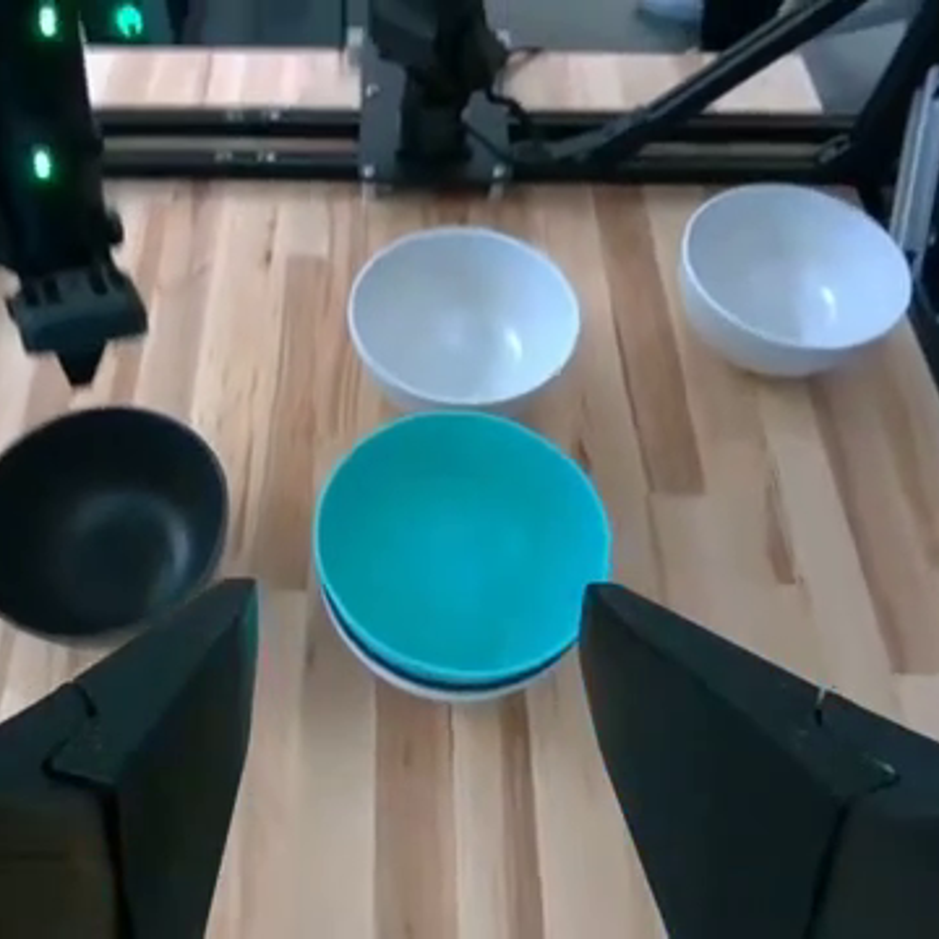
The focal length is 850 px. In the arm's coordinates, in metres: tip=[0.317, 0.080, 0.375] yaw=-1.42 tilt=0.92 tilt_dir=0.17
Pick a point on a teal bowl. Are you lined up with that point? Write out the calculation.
Teal bowl: at (465, 533)
Going straight down, the gripper lands at: (400, 919)
Offset right in the image ≈ 0.043 m
Offset up in the image ≈ 0.194 m
Image right, in the arm's axes = (cos(yaw), sin(yaw)) = (cos(-1.42), sin(-1.42)) = (0.150, -0.989)
Image up, in the arm's axes = (-sin(yaw), cos(yaw)) = (0.989, 0.150)
Move = offset right × image right + offset up × image up = 0.043 × (0.150, -0.989) + 0.194 × (0.989, 0.150) = (0.198, -0.013) m
New position = tip + move = (0.317, 0.080) + (0.198, -0.013) = (0.515, 0.067) m
Distance to move = √(0.198² + (-0.013)²) = 0.198 m
Lined up (within 0.02 m)? 0.198 ≥ 0.02, so no
